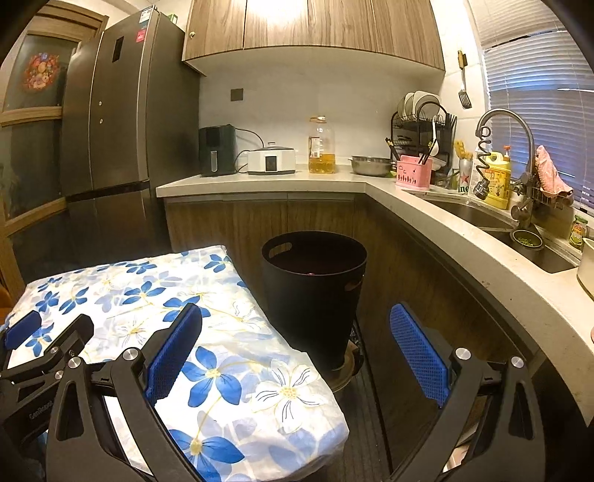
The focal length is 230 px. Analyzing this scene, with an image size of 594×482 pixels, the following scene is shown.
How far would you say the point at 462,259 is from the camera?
0.311 meters

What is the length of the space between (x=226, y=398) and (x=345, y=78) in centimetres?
167.2

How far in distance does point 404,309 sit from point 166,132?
128.2 centimetres

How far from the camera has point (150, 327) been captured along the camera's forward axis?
320 millimetres

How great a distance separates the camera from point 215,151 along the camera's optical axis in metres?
1.154

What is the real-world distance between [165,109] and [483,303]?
1.392 meters

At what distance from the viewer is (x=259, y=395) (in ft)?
0.790

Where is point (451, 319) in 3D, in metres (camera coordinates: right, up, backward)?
(0.307, -0.150, -0.356)

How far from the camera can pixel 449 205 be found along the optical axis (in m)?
0.802

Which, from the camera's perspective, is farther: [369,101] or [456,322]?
[369,101]

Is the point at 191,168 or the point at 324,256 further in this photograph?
the point at 191,168

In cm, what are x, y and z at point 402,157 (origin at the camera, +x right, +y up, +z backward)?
(46.0, 37.0, -86.2)

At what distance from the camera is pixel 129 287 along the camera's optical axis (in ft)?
1.394

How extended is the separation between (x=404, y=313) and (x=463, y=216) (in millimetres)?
976

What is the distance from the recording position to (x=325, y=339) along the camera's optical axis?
0.450 metres

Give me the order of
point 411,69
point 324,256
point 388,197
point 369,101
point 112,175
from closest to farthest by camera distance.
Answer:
1. point 324,256
2. point 388,197
3. point 112,175
4. point 411,69
5. point 369,101

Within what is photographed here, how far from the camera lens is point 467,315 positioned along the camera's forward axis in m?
0.308

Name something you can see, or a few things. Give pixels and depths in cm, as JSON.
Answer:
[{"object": "black trash bin", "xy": [314, 293], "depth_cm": 39.0}]
